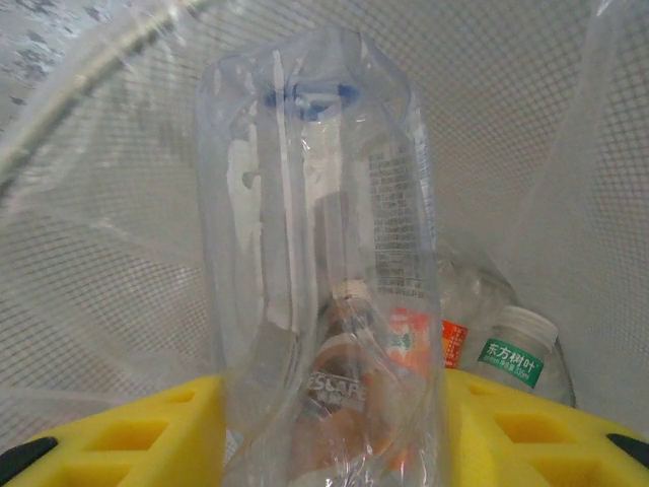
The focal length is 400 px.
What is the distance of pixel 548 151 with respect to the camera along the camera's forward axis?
138 millimetres

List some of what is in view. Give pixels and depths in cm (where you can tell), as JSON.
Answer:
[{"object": "blue cap", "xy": [326, 98]}, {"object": "lined bin", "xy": [113, 264], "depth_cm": 15.4}]

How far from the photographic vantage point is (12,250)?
12.5 centimetres

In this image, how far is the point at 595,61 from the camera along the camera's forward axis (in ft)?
0.33

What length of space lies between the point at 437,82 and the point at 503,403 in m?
0.10

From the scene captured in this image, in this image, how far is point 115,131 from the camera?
133 millimetres

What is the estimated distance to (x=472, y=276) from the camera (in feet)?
1.00

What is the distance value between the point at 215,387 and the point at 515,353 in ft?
0.82

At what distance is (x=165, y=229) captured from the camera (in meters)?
0.17

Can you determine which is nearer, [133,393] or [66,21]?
[133,393]

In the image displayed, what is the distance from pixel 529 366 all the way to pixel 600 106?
0.21 m

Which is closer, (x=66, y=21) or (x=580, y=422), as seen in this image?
(x=580, y=422)

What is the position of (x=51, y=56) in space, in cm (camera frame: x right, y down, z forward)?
(-23.7, -16.2, 33.8)

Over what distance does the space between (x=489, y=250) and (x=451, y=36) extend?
0.547ft

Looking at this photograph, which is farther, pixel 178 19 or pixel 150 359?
pixel 150 359

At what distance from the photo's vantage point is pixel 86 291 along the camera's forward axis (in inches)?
5.82

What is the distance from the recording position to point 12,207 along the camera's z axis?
0.12m

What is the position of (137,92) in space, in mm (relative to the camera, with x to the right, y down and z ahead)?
(-63, -50, 130)
